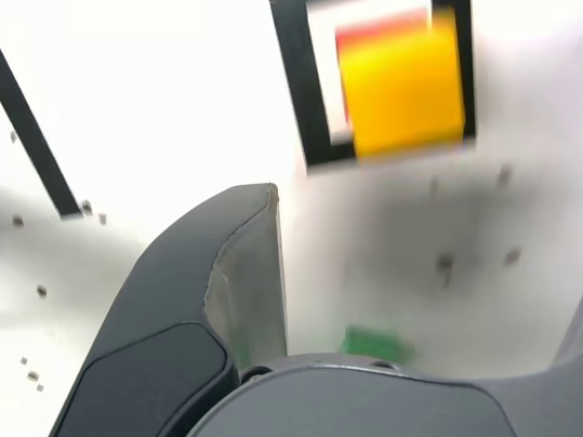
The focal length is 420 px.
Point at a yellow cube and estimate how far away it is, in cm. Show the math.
Pixel: (401, 79)
Opposite edges: (345, 94), (459, 76)
Apparent span = sqrt((459 - 345)**2 + (94 - 76)**2) = 115 px
Actual span ~ 4.7 cm
Depth = focal length * actual span / apparent span = 420 * 4.7 / 115 = 17.2 cm
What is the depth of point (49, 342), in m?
0.385
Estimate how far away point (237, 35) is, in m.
0.231
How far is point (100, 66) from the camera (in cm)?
25.3
